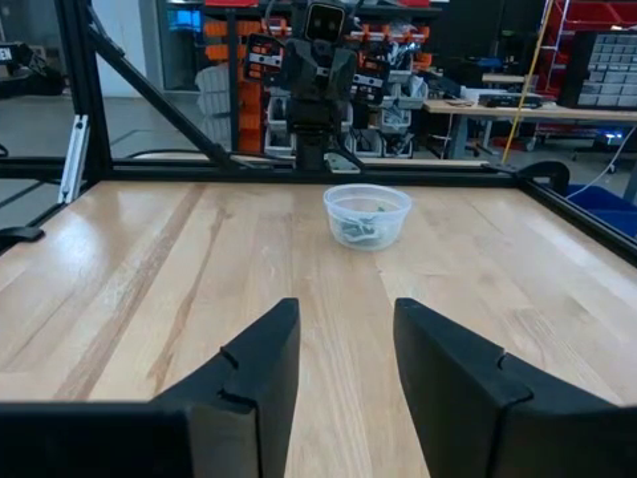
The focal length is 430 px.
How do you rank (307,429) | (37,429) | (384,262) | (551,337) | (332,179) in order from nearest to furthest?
(37,429) < (307,429) < (551,337) < (384,262) < (332,179)

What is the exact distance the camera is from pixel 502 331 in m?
0.378

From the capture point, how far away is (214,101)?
8.238 ft

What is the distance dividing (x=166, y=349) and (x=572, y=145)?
4938mm

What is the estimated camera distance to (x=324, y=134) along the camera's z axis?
0.712 m

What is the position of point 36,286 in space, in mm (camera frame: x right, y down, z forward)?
(-277, 46, 407)

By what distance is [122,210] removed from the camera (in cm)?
59.6

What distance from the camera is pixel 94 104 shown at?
2.180ft

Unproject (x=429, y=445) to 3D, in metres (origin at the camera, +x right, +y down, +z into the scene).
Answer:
(0.022, 0.041, 0.084)

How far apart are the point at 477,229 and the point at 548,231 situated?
3.87 inches

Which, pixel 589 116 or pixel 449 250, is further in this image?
pixel 589 116

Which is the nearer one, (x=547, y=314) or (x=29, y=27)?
(x=547, y=314)

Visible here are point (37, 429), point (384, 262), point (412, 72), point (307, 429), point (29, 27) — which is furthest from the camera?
point (29, 27)

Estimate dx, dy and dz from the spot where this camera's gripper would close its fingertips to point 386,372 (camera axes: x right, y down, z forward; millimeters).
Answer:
(44, 81, 215)

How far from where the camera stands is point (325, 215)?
60.7cm

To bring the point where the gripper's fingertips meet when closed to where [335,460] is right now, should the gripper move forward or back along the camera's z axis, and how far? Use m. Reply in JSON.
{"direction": "forward", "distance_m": 0.145}

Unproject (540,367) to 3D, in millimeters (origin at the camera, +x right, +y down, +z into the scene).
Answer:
(173, 100, 337)

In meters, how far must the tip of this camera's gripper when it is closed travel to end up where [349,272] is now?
0.353

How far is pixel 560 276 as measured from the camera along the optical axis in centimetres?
47.2

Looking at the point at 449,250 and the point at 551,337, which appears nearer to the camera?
the point at 551,337

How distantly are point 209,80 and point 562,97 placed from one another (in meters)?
2.010

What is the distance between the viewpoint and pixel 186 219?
0.570 meters

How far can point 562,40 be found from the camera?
11.281 feet

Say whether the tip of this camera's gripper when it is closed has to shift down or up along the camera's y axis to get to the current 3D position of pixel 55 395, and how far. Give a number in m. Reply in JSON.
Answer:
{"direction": "down", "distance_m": 0.088}

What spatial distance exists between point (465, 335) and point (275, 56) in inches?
21.08

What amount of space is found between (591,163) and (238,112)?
3.133 meters

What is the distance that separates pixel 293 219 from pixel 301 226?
0.077 ft
